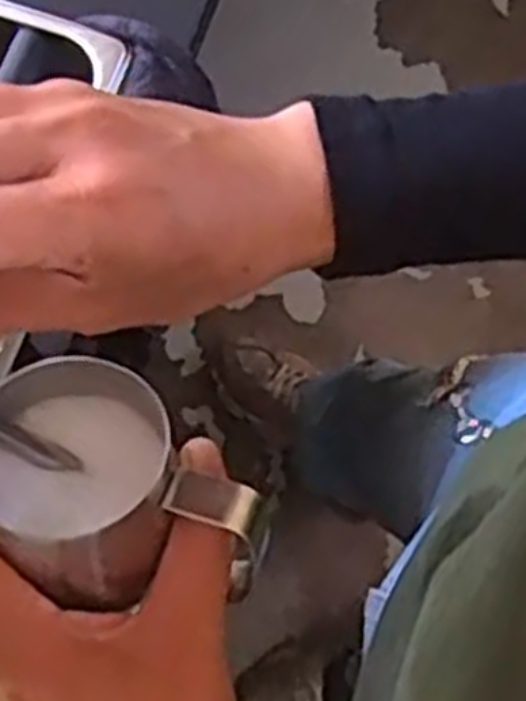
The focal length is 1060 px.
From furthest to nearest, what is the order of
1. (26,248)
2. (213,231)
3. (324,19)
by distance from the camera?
(324,19) > (213,231) > (26,248)

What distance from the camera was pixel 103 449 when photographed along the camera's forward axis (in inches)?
15.81

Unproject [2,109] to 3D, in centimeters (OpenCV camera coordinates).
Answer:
(-7.5, -6.9, 29.3)

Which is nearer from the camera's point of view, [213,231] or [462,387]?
[213,231]

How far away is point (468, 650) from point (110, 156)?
24.3 cm

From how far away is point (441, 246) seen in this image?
358 mm

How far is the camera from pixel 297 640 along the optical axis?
148.3 cm

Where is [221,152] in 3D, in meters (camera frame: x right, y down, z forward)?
(-0.012, -0.060, 0.319)

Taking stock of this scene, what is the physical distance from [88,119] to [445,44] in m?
1.519

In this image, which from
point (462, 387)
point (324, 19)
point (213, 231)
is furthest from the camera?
point (324, 19)

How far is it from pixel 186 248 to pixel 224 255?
18 millimetres

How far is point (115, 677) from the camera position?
1.150 ft

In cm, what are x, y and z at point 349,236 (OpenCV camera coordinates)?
(2.8, -3.7, 34.4)

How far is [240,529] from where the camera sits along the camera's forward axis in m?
0.350

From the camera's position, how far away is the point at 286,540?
151.2 cm

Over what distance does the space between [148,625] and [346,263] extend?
13.2cm

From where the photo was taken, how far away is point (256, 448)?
1545mm

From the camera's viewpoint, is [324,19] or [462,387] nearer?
[462,387]

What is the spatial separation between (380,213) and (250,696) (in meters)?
1.204

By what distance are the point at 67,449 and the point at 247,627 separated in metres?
1.157

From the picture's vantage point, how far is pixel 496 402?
713 mm

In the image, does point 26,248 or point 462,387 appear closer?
point 26,248

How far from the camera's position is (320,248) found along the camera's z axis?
33.8cm
